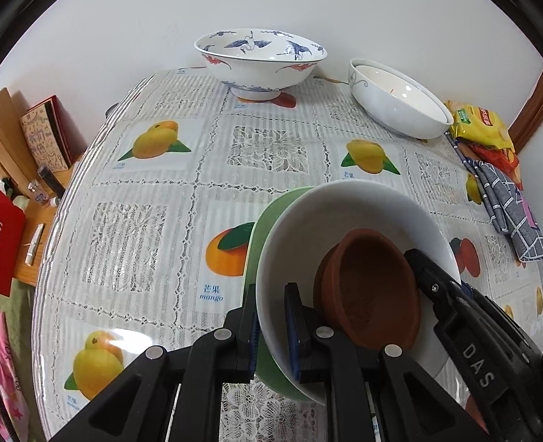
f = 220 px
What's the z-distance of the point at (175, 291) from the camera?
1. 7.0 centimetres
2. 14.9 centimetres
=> 2.
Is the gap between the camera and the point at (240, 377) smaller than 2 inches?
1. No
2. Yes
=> 1.
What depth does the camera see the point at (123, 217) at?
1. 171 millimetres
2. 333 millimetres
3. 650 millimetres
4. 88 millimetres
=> 1.
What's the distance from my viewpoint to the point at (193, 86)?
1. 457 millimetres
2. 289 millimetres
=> 2.
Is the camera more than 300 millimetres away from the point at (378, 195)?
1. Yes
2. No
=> 2.
